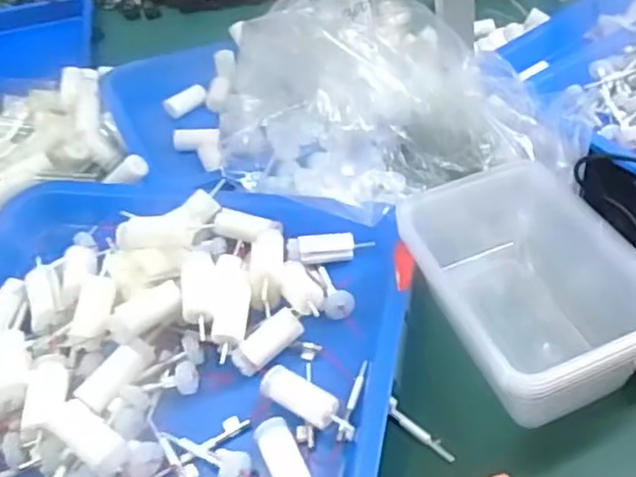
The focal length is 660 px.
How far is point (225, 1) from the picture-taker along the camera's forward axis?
89.8 centimetres

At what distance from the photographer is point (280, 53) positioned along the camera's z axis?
57.5 cm

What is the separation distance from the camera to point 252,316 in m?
0.463

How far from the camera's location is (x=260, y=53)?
0.587m

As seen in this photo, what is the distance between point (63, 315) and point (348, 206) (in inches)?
8.18

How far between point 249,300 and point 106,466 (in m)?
0.129

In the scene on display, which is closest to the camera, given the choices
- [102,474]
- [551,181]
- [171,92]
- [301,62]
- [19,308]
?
[102,474]

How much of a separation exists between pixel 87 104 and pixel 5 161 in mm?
86

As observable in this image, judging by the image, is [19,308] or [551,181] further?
[19,308]

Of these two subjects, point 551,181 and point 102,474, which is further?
point 551,181

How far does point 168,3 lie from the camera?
3.045 feet

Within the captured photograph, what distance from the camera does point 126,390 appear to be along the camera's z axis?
438mm

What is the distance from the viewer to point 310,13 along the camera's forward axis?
55.9 centimetres

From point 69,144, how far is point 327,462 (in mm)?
367

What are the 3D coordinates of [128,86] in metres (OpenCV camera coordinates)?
(-0.182, -0.151, 0.673)

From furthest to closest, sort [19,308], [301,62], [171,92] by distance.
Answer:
[171,92] → [301,62] → [19,308]

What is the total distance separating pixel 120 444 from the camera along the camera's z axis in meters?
0.410

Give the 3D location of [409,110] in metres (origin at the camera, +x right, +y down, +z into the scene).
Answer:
(0.086, -0.117, 0.588)

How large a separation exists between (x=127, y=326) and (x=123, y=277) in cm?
3.6

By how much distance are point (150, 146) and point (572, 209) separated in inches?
14.77

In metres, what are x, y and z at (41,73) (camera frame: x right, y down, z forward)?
(-0.324, -0.200, 0.829)

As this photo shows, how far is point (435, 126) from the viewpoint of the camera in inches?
23.12
